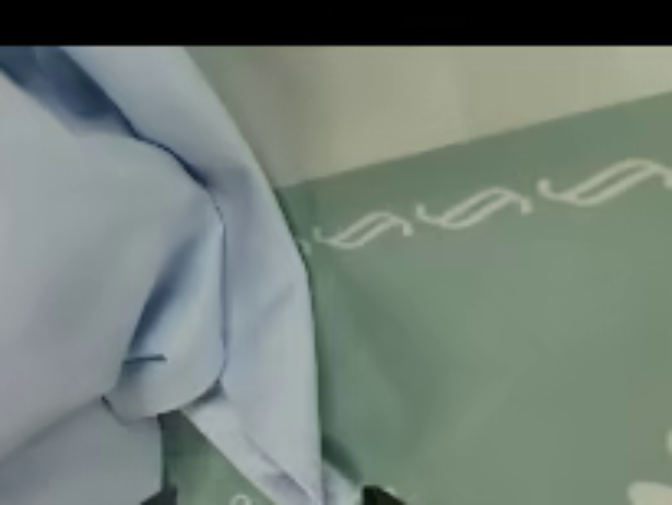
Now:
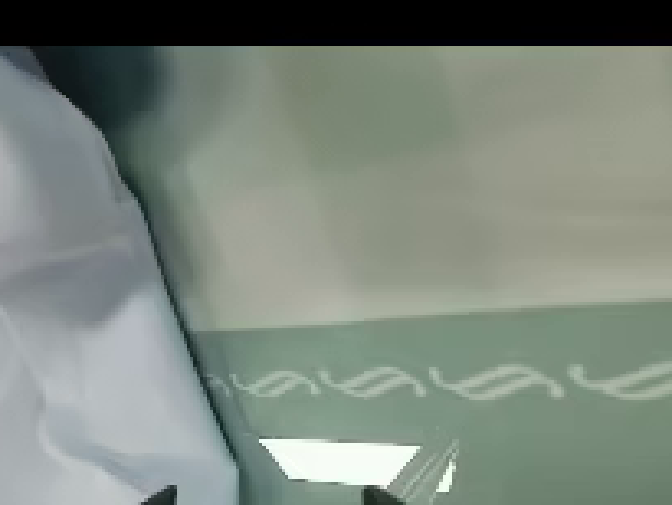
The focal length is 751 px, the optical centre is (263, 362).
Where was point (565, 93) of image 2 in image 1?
out of view
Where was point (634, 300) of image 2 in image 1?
out of view
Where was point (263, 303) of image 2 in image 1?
[368, 135]
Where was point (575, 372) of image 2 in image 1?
out of view
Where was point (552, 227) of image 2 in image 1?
out of view
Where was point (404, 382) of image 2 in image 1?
[512, 200]
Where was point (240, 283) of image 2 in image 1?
[345, 117]
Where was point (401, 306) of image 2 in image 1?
[522, 111]
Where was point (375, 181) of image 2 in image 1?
out of view
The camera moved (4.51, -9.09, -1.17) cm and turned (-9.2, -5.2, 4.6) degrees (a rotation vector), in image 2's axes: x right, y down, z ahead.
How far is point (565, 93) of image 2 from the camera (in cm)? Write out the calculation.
Same point in image 1: out of view, so can't triangulate
Depth by eye ≈ 14.7 cm
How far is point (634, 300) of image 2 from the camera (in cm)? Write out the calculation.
Same point in image 1: out of view, so can't triangulate
Depth by eye ≈ 15.9 cm
